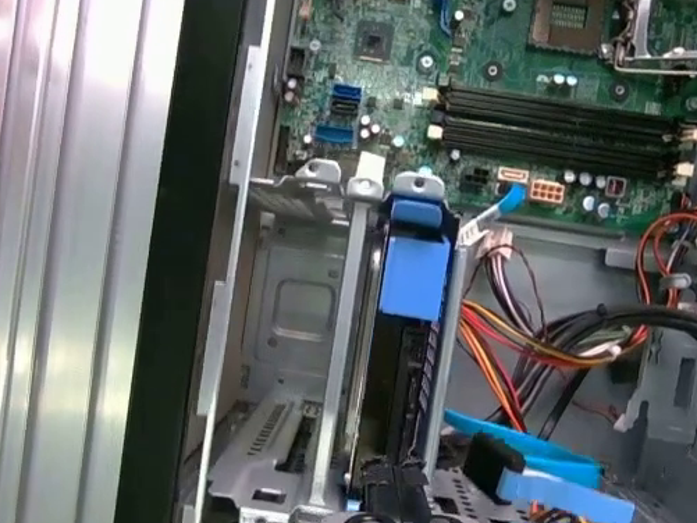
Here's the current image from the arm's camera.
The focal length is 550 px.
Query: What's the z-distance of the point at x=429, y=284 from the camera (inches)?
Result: 7.3in
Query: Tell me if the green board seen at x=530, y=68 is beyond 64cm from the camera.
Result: no
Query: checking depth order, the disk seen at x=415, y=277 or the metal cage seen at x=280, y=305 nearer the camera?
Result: the disk
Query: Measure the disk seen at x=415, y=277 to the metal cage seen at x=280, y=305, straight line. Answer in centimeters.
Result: 17.0cm
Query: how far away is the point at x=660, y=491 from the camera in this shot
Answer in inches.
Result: 11.9in
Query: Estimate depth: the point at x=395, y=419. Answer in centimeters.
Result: 19.1cm
